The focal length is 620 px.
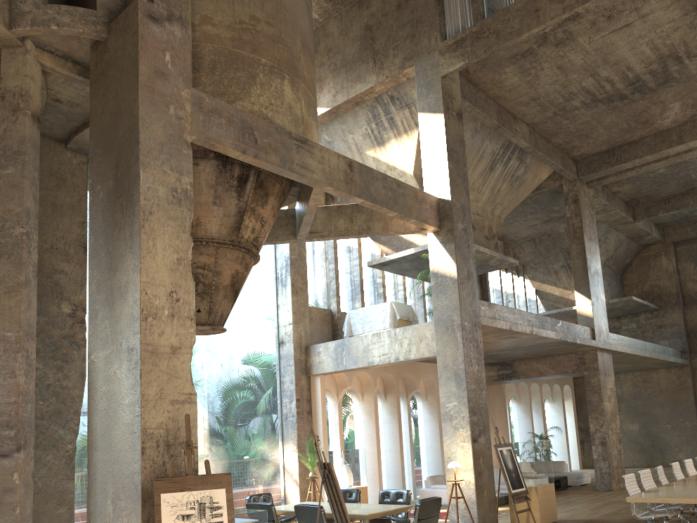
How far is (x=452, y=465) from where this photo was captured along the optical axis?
10.4m

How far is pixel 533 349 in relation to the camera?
52.8 feet

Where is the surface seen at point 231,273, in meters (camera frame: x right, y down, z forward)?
(-1.86, 0.20, 9.88)

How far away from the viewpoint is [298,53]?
407 inches

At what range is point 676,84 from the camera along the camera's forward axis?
14760 millimetres

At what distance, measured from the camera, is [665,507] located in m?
8.76

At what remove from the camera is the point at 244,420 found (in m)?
54.6

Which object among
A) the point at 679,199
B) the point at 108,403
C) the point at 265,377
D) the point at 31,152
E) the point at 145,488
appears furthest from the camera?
the point at 265,377

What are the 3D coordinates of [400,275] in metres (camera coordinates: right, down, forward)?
(1.52, 0.43, 18.24)

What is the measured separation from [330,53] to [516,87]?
4.37 metres

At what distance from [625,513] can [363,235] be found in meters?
7.61

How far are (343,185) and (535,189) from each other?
10634 millimetres

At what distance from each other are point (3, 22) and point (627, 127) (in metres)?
14.6

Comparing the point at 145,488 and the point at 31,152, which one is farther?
the point at 31,152

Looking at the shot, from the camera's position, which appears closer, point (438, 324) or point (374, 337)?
point (438, 324)

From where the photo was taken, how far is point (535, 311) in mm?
24634

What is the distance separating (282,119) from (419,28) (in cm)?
532

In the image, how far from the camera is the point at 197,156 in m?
9.31

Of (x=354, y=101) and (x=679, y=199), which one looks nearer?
(x=354, y=101)

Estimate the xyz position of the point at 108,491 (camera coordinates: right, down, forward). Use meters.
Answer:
(-2.38, 2.26, 5.88)

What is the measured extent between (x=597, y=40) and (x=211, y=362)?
4653 centimetres

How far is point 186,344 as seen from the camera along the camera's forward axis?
20.5ft

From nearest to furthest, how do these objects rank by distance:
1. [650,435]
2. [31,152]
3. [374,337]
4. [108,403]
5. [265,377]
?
[108,403], [31,152], [374,337], [650,435], [265,377]
